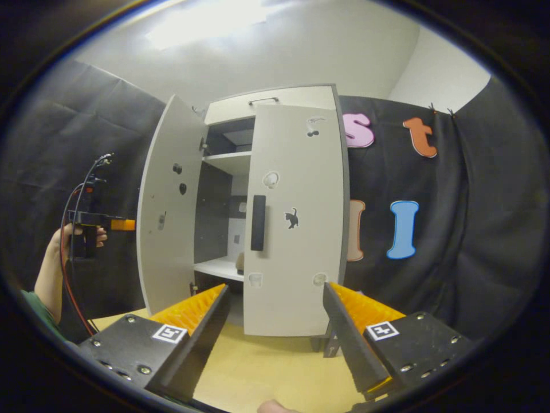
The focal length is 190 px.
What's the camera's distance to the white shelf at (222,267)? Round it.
I'd estimate 63 cm.
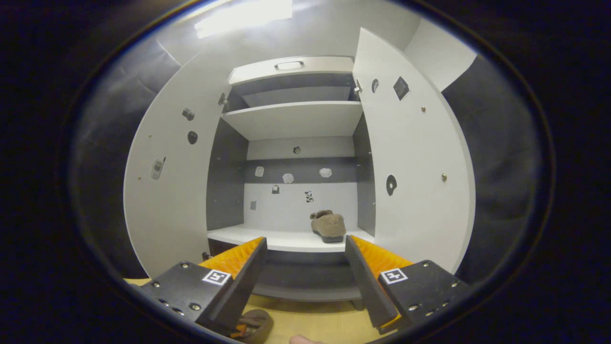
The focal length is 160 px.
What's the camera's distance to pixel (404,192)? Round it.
I'd estimate 20 cm.
